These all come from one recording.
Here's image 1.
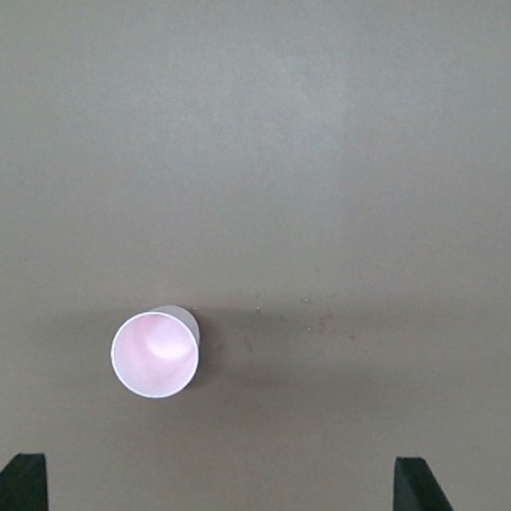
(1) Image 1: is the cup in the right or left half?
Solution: Left.
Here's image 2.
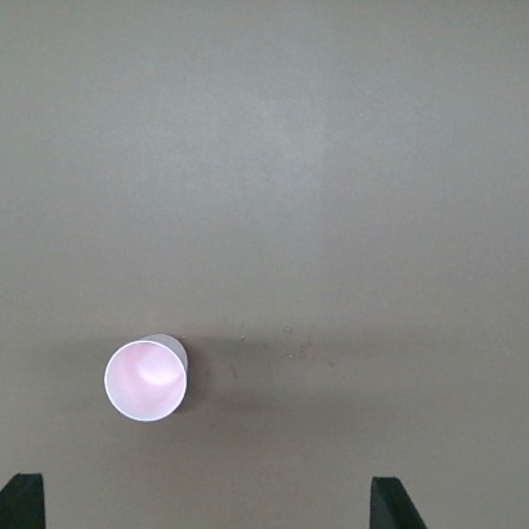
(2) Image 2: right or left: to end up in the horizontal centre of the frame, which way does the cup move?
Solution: Right.
